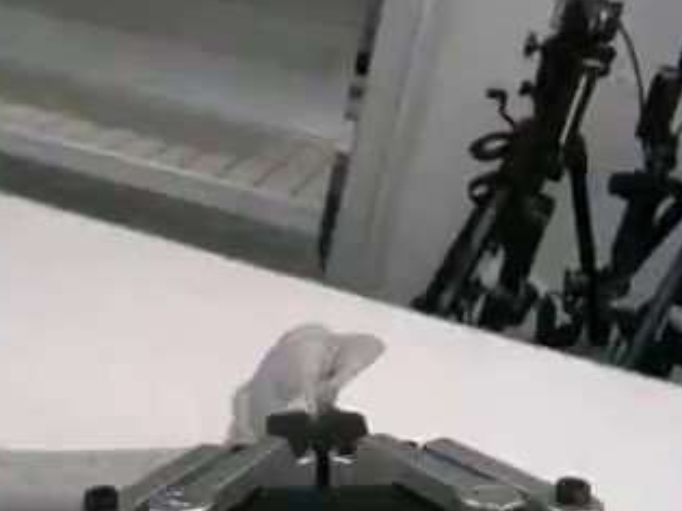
Q: How long would a straight line from the surface at (211, 230) to the surface at (373, 81) be? Answer in a sentence.
A: It's about 416 mm.
Q: For this image, is the surface at (377, 61) less than 3000 mm away from the camera? Return a boolean.
A: true
Q: How far from the camera would you say the surface at (18, 362) is? Tell me briefly.
A: About 398 mm from the camera.
Q: The surface at (224, 189) — depth? Tell me briefly.
A: Roughly 971 mm from the viewpoint.
Q: How much distance separates the camera from the surface at (373, 81)? Answer in a sentence.
A: I'd say 1245 mm.
